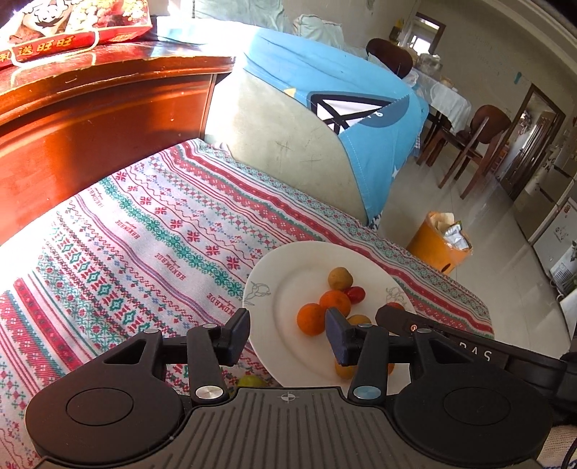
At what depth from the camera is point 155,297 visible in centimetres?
21.7

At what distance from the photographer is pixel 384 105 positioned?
29.5cm

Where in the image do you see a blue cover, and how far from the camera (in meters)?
(324, 90), 0.314 meters

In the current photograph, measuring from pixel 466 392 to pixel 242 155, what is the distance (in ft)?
1.441

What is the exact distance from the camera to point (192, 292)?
235 millimetres

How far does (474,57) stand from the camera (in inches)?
97.91

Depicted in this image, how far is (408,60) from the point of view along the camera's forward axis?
142.5 centimetres

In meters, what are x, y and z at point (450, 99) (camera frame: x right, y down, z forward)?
(1.337, -1.246, 1.689)

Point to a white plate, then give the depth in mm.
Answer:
(288, 274), 284 mm

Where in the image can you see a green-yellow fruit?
(252, 380)

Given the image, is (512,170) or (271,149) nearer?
(271,149)

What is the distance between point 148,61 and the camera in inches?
8.37

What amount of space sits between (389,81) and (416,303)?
0.295 meters

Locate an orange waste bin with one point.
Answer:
(439, 245)

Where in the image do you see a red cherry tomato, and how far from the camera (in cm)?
(355, 294), 27.8 cm

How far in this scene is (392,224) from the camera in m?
1.169

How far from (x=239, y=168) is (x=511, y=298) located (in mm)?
1775

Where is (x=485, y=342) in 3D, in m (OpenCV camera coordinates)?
(0.147, 0.069, 0.154)

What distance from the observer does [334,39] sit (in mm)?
967

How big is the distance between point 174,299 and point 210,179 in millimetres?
197

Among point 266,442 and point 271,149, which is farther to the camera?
point 271,149

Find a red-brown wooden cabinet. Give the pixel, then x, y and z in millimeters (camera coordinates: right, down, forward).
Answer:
(90, 119), at (-217, -141, 207)

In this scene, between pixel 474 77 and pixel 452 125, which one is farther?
pixel 474 77
